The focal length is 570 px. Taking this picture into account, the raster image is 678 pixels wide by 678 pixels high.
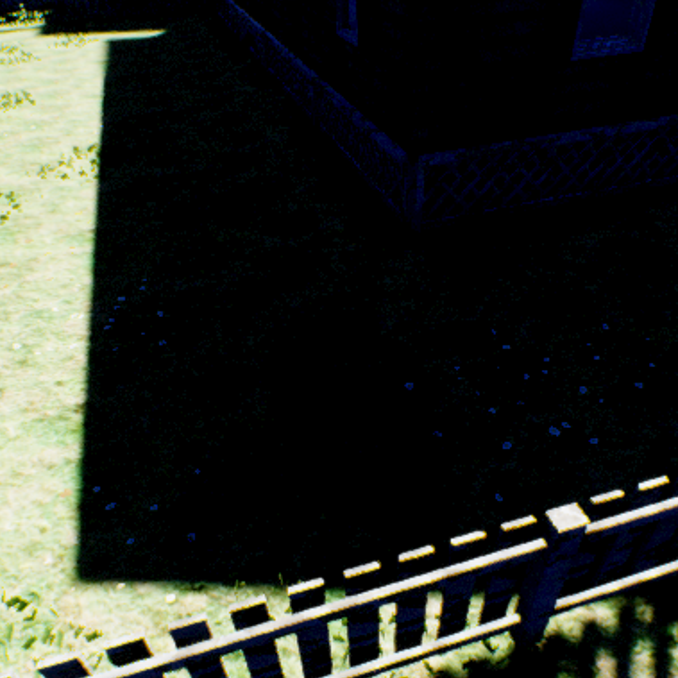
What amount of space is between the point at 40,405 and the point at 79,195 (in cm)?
529

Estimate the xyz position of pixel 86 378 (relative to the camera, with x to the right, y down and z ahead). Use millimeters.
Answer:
(-2616, 427, 5883)

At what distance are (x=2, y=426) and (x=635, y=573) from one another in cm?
544

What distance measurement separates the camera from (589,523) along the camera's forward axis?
3043mm

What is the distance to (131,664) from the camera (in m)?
2.54

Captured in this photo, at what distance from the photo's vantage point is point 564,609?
11.6ft

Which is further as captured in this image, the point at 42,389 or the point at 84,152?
the point at 84,152

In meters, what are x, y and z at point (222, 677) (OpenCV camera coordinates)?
(-0.60, 1.75, 2.87)

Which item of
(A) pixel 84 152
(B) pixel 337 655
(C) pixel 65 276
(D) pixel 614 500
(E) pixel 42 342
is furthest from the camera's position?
(A) pixel 84 152

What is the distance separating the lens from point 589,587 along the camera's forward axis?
3627mm

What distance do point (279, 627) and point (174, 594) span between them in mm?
1573

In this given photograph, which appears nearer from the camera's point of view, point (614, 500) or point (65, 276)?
point (614, 500)

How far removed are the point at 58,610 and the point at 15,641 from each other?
0.30 m

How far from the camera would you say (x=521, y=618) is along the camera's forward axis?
3.42m

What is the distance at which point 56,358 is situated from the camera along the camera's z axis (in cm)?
617

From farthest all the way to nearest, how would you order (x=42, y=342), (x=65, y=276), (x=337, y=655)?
(x=65, y=276) → (x=42, y=342) → (x=337, y=655)

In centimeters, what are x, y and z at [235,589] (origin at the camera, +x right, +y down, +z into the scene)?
(-74, 179, 397)

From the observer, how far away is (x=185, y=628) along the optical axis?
98.6 inches

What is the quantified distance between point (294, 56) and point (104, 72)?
294 inches

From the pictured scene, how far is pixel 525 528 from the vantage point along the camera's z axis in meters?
2.87

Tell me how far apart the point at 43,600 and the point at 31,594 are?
116 mm

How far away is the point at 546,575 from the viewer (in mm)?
3057
